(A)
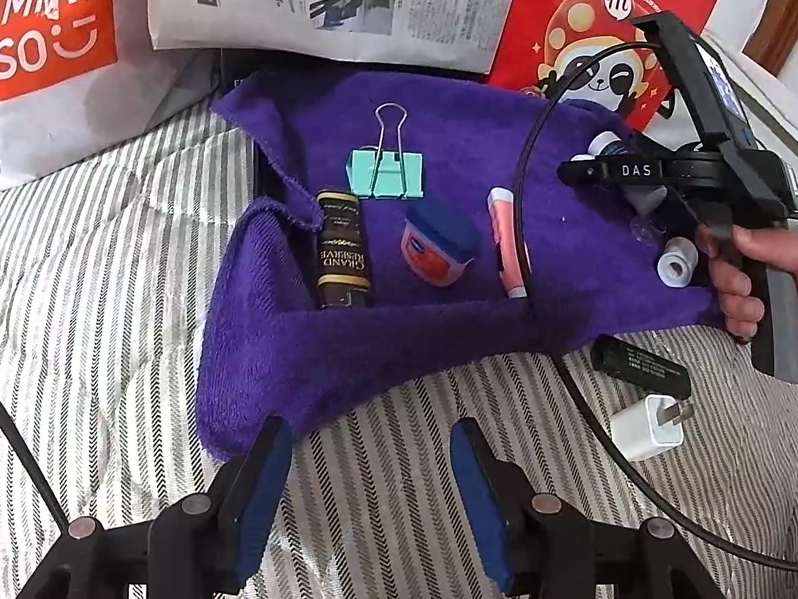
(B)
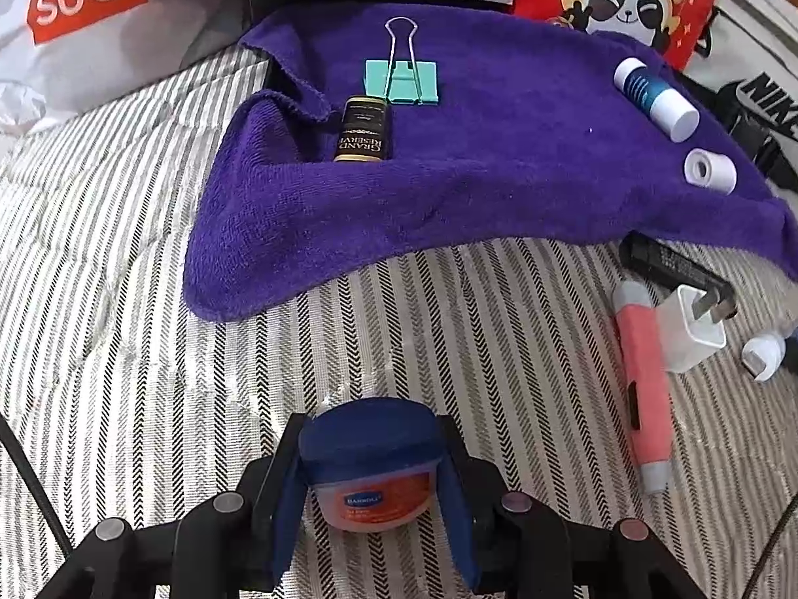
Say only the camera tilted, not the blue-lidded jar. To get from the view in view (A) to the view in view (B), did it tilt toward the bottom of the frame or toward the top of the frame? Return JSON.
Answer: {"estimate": "toward the top of the frame"}
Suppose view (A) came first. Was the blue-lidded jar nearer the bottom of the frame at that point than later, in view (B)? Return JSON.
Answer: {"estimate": "no"}
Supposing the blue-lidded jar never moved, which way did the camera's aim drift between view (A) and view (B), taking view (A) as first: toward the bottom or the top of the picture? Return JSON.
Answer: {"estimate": "the top"}
